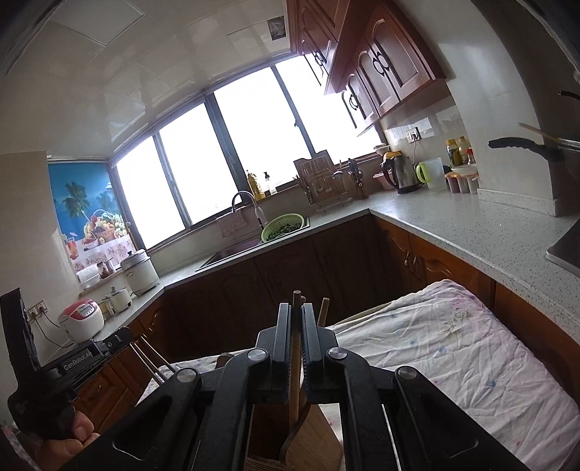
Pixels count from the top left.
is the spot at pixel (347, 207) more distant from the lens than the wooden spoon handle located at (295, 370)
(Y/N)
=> Y
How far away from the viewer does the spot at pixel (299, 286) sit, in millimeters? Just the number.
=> 1338
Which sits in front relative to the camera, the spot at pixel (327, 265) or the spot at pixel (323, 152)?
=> spot at pixel (327, 265)
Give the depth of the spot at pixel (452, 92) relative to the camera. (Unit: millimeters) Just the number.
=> 527
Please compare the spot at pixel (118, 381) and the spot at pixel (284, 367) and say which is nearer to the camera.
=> spot at pixel (284, 367)
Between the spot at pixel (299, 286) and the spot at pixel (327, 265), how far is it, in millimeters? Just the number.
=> 211
